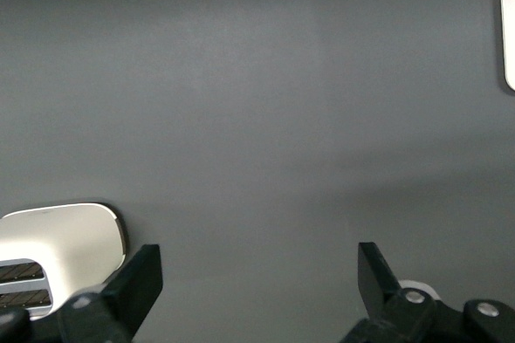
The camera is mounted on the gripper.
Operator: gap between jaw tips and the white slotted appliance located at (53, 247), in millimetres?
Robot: 431 millimeters
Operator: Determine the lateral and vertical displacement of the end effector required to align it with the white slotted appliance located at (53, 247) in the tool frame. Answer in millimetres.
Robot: left: 303 millimeters, down: 114 millimeters
